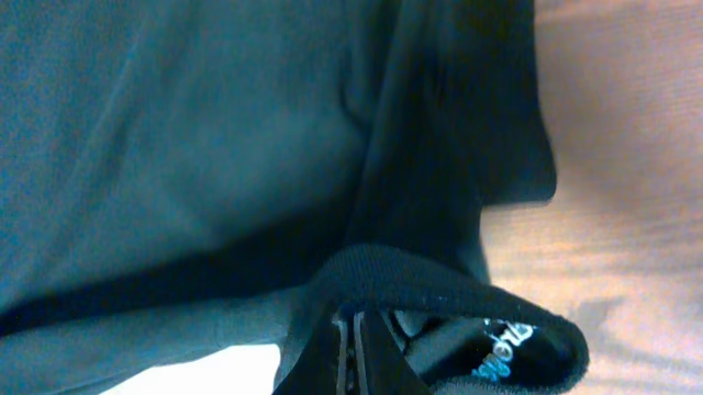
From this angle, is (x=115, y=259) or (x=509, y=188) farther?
(x=115, y=259)

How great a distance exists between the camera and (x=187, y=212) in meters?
0.248

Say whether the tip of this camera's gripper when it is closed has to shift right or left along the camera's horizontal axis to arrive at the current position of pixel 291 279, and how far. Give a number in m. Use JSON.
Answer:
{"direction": "left", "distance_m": 0.038}

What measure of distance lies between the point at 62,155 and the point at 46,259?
0.250 feet

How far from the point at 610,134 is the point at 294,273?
222 mm

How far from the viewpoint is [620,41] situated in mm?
221

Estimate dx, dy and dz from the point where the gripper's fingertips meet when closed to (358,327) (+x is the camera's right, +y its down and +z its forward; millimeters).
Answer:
(2, -6, -17)

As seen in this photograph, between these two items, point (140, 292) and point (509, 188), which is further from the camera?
point (140, 292)

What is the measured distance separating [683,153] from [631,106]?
0.043 meters

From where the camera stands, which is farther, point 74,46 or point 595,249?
point 74,46

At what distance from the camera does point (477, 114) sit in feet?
0.753

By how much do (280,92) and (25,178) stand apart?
0.639ft

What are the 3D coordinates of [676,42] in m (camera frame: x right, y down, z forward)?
(0.202, -0.095, 0.218)

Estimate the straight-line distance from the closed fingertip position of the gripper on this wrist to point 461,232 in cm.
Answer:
14.9

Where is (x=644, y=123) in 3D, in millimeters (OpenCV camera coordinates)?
(186, -46, 221)

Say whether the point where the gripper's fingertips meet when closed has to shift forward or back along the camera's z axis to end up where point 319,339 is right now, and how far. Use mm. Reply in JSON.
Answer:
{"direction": "back", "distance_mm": 22}

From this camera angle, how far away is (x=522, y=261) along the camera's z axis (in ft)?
0.753

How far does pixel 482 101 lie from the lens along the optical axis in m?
0.229

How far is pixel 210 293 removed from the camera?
0.247m

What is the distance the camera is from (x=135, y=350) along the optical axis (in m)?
0.241

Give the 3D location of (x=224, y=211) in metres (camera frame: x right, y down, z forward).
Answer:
(-0.086, 0.011, 0.247)

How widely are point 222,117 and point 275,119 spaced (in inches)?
1.47

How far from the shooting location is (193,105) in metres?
0.245

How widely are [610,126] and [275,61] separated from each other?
0.721 ft

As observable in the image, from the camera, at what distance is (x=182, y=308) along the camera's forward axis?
0.245 meters
